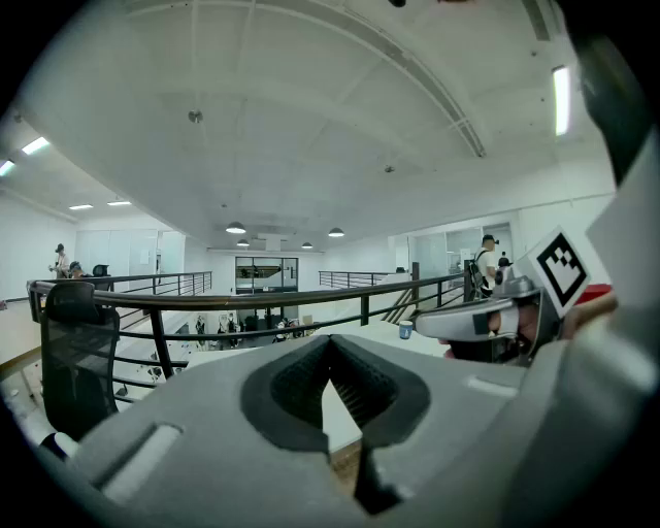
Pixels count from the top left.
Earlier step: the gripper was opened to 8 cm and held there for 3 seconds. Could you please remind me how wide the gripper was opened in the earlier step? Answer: The gripper was opened to 8 cm.
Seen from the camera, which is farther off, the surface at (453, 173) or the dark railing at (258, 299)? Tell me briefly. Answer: The surface at (453, 173) is farther.
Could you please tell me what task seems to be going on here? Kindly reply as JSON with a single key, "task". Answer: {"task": "operating hand-held grippers at a white table"}
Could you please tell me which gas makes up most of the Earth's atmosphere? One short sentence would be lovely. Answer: Nitrogen makes up most of the Earth's atmosphere.
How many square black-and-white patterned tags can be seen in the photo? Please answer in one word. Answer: One
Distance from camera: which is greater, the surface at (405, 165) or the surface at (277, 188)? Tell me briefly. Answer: It's the surface at (277, 188).
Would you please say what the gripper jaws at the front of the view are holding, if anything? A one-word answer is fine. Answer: Nothing
